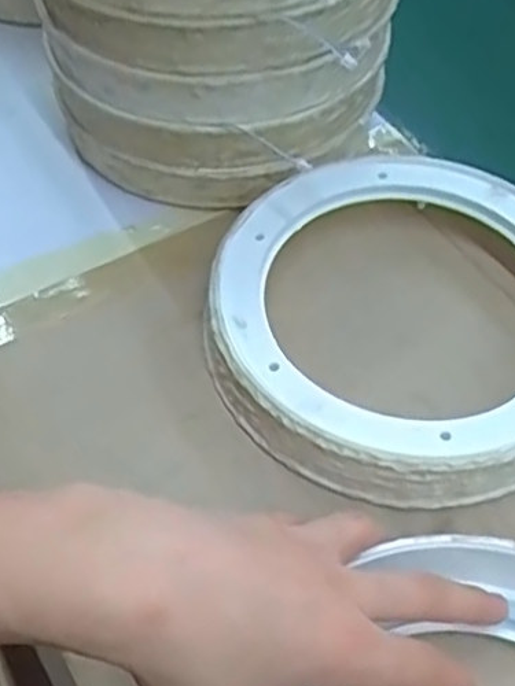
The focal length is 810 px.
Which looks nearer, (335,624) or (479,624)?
(335,624)

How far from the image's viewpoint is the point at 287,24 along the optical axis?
1.340 ft

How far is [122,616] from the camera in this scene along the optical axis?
23.6cm

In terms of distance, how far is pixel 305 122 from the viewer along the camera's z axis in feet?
1.533

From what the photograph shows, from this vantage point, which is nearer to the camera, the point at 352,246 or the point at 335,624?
the point at 335,624

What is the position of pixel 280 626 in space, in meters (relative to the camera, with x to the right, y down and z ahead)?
(0.007, 0.091, 0.261)

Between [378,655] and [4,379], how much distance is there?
24.5cm

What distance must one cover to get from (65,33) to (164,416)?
8.64 inches

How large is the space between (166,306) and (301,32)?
0.162 metres

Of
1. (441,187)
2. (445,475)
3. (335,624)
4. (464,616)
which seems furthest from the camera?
(441,187)

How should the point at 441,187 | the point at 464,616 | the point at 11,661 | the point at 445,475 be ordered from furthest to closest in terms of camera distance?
the point at 11,661 → the point at 441,187 → the point at 445,475 → the point at 464,616

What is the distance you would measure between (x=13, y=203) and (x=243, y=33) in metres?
0.214

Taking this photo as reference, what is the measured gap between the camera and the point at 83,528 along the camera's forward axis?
248 mm

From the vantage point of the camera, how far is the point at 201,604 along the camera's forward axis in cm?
24.6

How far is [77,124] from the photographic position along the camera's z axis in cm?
50.4

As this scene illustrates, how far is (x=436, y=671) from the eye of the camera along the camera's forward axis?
0.309m

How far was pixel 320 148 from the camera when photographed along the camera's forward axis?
0.493 metres

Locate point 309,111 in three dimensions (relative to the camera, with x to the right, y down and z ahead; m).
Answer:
(0.029, -0.130, 0.461)

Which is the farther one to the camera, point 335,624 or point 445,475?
point 445,475

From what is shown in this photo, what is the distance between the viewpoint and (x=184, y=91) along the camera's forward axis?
432 mm

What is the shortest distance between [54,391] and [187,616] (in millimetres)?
212

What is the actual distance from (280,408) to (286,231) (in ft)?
0.399

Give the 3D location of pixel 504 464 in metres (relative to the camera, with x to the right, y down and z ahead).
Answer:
(0.113, 0.056, 0.377)
